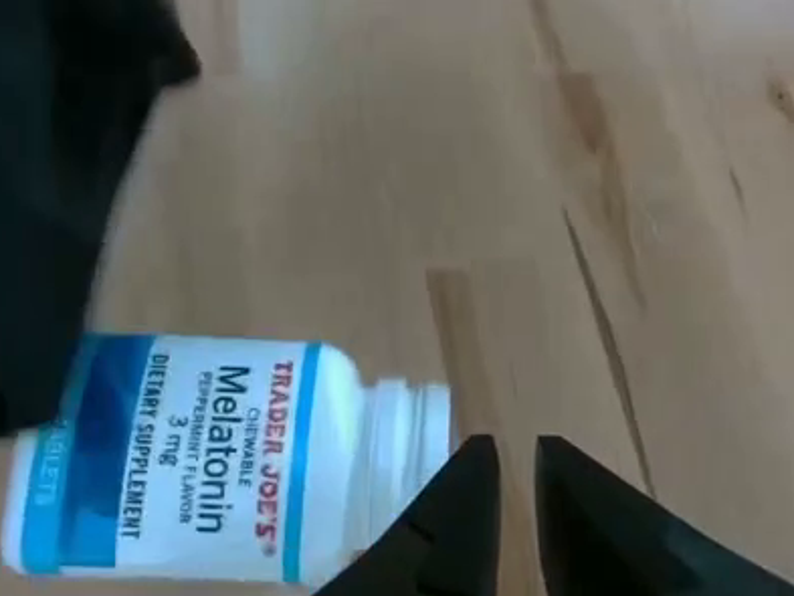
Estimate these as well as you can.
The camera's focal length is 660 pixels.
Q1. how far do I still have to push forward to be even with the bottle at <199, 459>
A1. 1.6 cm

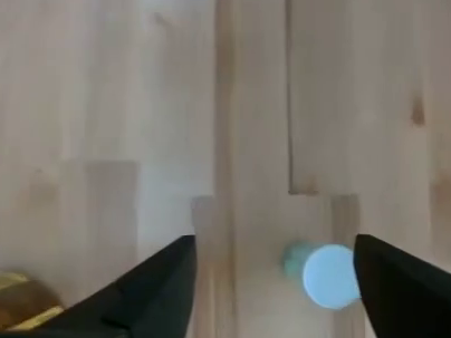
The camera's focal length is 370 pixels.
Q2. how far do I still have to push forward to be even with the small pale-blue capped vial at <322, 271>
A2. 3.6 cm

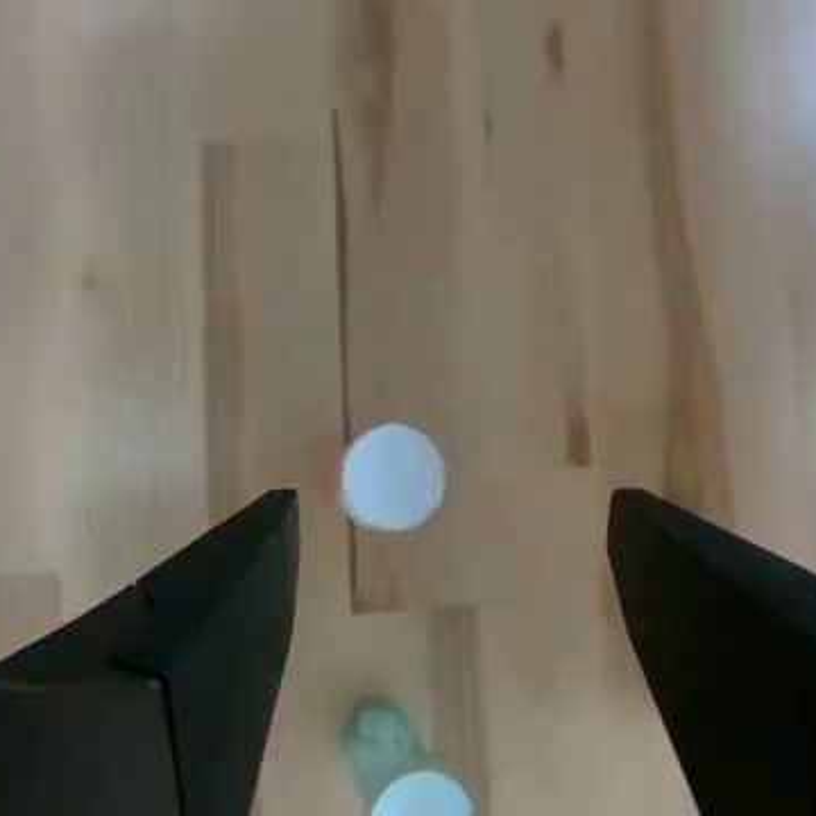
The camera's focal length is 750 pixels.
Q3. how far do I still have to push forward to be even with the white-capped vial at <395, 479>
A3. 6.9 cm

